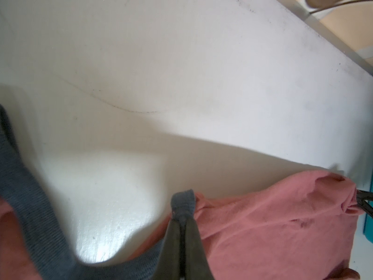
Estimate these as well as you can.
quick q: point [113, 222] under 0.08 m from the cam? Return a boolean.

False

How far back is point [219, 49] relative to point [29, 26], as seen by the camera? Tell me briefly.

Just about 0.060 m.

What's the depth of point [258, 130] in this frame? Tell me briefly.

0.188 m, roughly.

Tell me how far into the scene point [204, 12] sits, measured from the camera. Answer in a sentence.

That's 0.144 m.

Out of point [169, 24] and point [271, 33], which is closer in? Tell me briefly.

Point [169, 24], I think.

